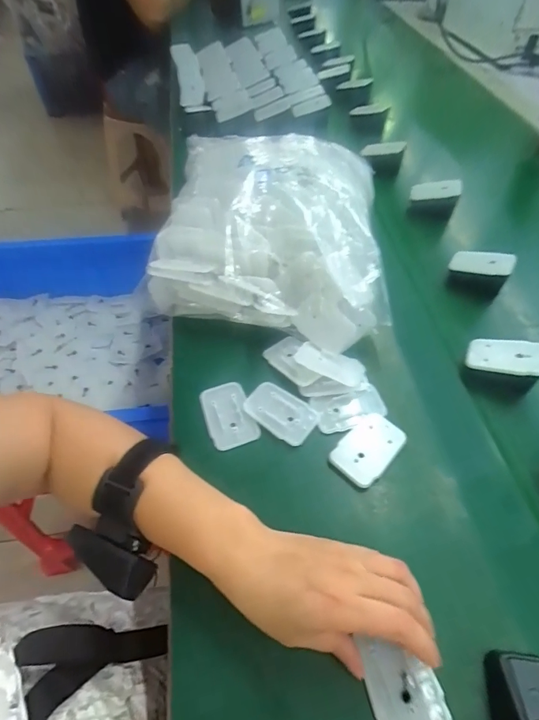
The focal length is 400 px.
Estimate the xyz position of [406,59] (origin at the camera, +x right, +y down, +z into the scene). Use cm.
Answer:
(43.5, -95.0, 126.5)

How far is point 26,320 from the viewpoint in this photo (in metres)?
0.70

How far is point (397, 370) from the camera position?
411 millimetres

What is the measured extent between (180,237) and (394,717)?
1.445 ft

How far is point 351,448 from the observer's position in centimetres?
35.7

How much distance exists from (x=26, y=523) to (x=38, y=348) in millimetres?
341

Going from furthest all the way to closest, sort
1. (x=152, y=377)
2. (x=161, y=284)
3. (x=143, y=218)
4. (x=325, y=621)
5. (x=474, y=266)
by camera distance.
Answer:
(x=143, y=218) > (x=152, y=377) > (x=474, y=266) > (x=161, y=284) > (x=325, y=621)

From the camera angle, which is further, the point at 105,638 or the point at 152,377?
the point at 152,377

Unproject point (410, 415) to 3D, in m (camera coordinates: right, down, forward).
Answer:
(0.137, 0.054, 0.388)

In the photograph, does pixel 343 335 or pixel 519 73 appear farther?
pixel 519 73

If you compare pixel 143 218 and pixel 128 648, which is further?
pixel 143 218

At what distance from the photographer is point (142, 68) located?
0.91 m

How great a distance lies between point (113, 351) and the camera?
27.89 inches

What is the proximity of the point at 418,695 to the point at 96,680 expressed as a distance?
23.7cm

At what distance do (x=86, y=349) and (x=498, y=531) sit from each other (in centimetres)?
64.4

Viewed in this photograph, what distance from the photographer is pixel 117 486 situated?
28.4 centimetres

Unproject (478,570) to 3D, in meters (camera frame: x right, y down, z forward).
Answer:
(0.161, 0.162, 0.308)

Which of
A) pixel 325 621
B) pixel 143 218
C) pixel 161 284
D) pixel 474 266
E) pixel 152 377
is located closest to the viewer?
pixel 325 621

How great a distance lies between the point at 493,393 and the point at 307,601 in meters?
0.29

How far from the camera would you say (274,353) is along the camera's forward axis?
42.5 centimetres

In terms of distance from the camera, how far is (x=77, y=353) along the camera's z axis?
684mm

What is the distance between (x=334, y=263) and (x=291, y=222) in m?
0.07

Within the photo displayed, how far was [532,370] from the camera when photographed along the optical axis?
0.38 metres
